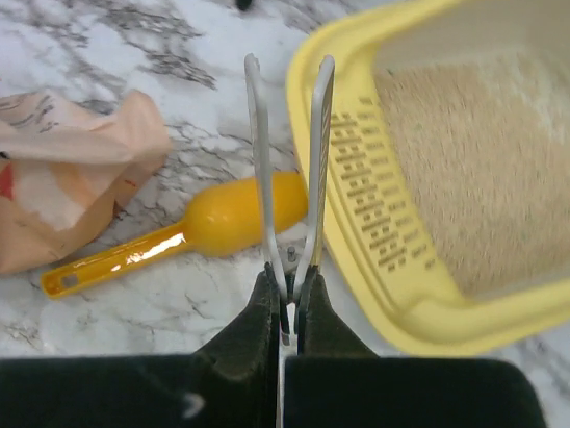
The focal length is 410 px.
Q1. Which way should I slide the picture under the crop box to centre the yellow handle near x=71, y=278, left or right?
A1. Right.

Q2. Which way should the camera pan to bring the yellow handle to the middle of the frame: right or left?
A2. Left.

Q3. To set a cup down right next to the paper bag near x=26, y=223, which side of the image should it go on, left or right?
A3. Left.

